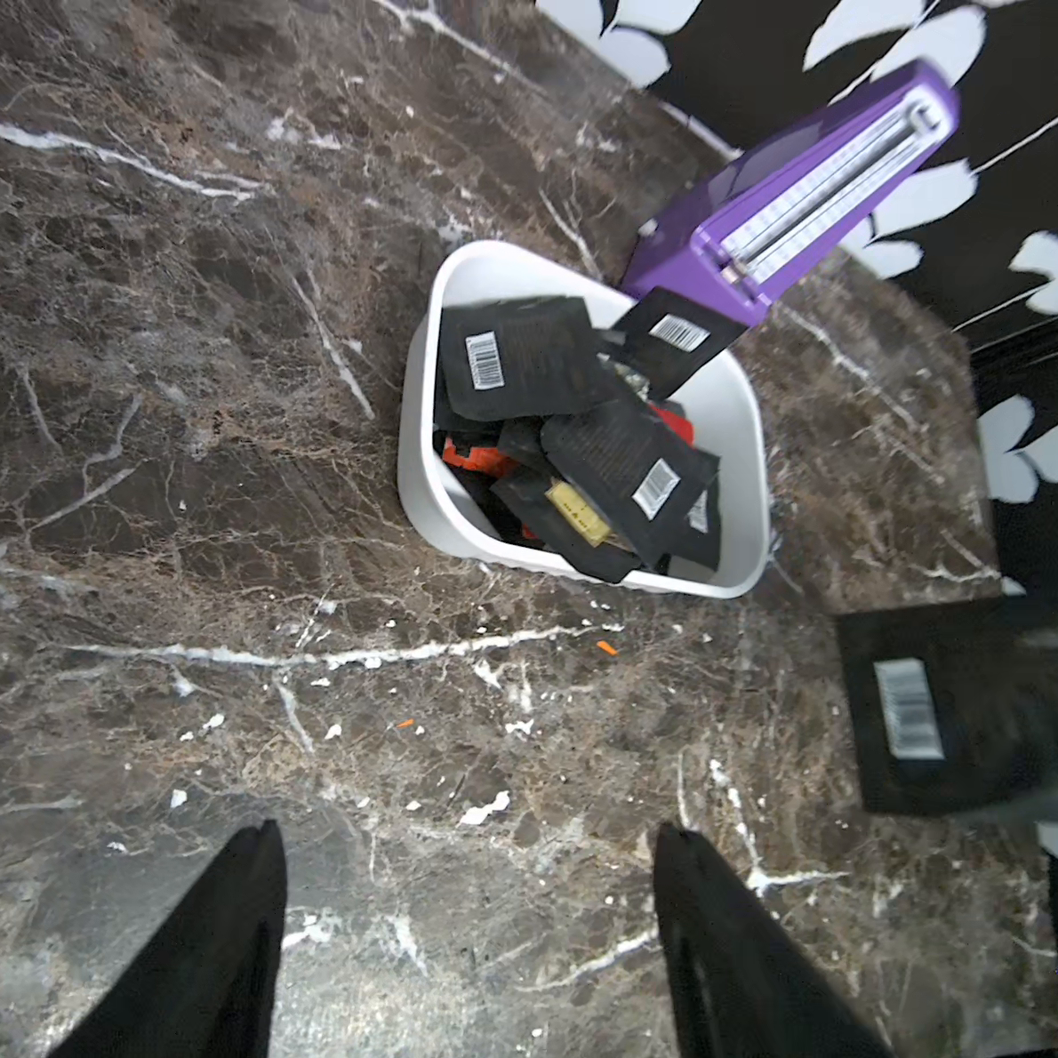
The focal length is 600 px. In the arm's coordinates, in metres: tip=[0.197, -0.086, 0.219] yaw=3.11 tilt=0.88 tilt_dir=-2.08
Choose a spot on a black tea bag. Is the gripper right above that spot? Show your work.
Black tea bag: at (674, 331)
Where the gripper would land: (255, 759)
Error right in the image ≈ 0.219 m
Error up in the image ≈ 0.237 m
Image right, in the arm's axes = (cos(yaw), sin(yaw)) = (cos(3.11), sin(3.11)) = (-1.000, 0.032)
Image up, in the arm's axes = (-sin(yaw), cos(yaw)) = (-0.032, -1.000)
Move = error right · image right + error up · image up = 0.219 · (-1.000, 0.032) + 0.237 · (-0.032, -1.000) = (-0.227, -0.230) m
New position = tip + move = (0.197, -0.086) + (-0.227, -0.230) = (-0.030, -0.316) m
Distance to move = √((-0.227)² + (-0.230)²) = 0.323 m
Lined up (within 0.02 m)? 0.323 ≥ 0.02, so no
